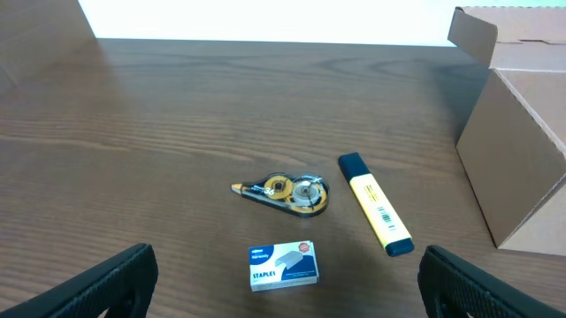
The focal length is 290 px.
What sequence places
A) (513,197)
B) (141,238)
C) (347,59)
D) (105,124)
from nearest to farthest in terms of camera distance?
(513,197) → (141,238) → (105,124) → (347,59)

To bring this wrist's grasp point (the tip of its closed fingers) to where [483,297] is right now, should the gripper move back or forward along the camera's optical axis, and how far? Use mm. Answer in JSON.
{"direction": "back", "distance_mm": 29}

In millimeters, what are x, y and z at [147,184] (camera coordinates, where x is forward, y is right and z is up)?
(309, -150, -27)

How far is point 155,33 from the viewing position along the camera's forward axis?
1.993ft

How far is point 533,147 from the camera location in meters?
0.205

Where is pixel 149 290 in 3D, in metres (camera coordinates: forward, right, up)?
(0.092, -0.044, -0.042)

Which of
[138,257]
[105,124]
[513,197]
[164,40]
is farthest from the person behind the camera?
[164,40]

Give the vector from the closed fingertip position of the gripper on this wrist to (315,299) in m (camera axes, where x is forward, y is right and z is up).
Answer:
(0.123, 0.023, -0.073)

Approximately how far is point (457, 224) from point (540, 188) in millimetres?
79

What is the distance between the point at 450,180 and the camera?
300mm

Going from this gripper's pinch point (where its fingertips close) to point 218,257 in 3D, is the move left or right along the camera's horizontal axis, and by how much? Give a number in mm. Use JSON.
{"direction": "left", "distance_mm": 56}

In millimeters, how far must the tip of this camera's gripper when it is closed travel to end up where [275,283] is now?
135

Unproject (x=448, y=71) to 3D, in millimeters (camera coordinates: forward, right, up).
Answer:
(471, 269, 145)

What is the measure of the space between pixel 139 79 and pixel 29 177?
230 millimetres

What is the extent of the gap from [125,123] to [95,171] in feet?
0.307

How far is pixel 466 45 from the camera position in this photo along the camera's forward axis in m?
0.303

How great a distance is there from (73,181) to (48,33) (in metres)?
0.385

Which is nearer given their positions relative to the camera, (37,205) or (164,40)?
(37,205)

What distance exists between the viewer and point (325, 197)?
0.278 m

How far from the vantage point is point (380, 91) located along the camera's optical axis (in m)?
0.432

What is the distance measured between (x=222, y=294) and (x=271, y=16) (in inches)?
19.89

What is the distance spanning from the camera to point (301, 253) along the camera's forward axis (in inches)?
9.03

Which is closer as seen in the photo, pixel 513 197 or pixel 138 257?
pixel 138 257

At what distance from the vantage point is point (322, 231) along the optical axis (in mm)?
260

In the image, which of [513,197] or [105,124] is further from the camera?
[105,124]

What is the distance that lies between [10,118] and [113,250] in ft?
1.067

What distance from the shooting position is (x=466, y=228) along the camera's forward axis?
0.258 m
